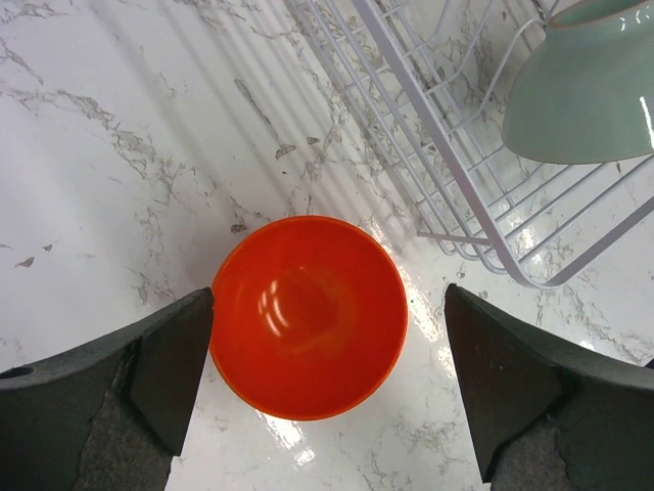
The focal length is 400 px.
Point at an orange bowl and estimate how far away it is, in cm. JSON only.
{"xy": [308, 335], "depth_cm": 25.6}
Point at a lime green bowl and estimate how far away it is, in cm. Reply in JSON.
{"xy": [579, 107], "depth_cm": 21.2}
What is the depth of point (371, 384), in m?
0.23
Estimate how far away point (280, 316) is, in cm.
25.4
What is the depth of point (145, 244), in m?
0.25
